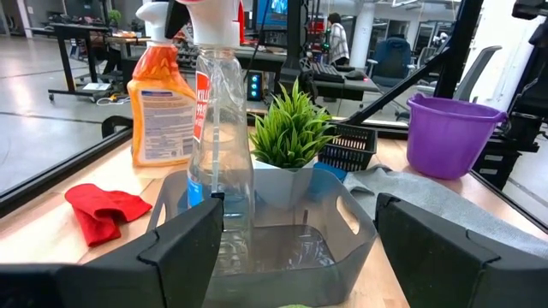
Question: Along the gripper's pointing direction, would the orange spray bottle lie beyond a 0.8 m advance?
Answer: No

Question: Along the gripper's pointing direction, how far is the fingertip plane from the red cloth at [101, 206] in metres?
Answer: 0.183 m

Question: Gripper vs the red cloth at [101, 206] in the camera picture: move up or move down to point straight at it?
Answer: Down

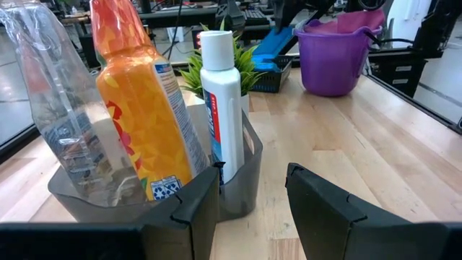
Question: Along the gripper's pointing direction, would the small white bottle at [220, 76] lie beyond a 0.06 m advance?
Answer: Yes

Question: Along the gripper's pointing direction, how far is the fingertip plane from the orange spray bottle at [137, 84] in metres?
Answer: 0.096 m

Question: Gripper vs the small white bottle at [220, 76] in the camera picture: move up or move down to point straight at it?
Answer: Up

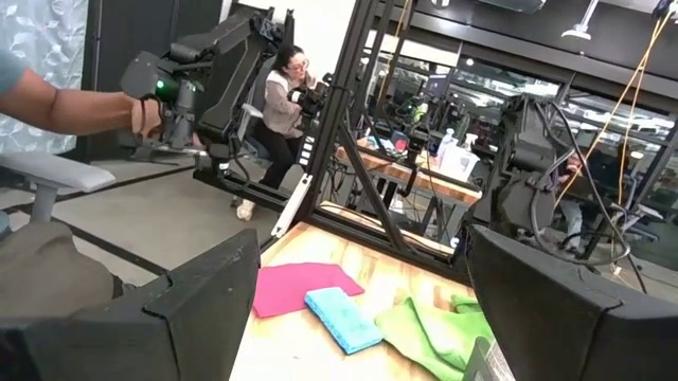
Question: Along the gripper's pointing direction, would the blue sponge lie beyond a 0.2 m advance?
Answer: Yes

Question: Along the gripper's pointing direction, how far is the fingertip plane from the magenta cloth at [286, 280] in metres?
Answer: 0.350 m

Question: Gripper vs the blue sponge in the camera picture: move up or move down to point straight at it?
Answer: Down

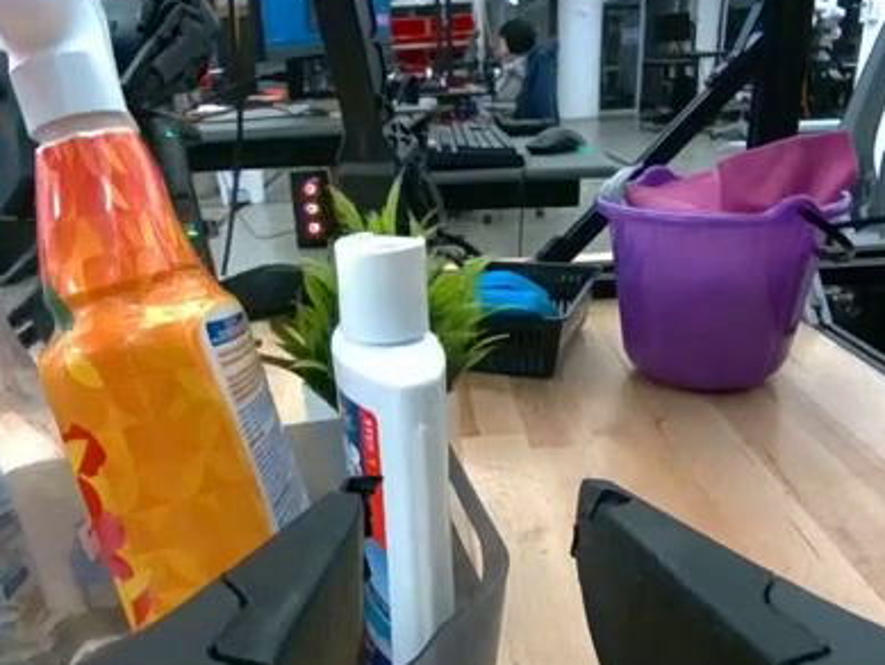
Question: Along the gripper's pointing direction, would the white bottle at [387, 349] lie beyond a 0.044 m advance?
Answer: Yes

Question: Along the gripper's pointing direction, how far is the fingertip plane from the orange spray bottle at [160, 399] in metres?
Answer: 0.104 m

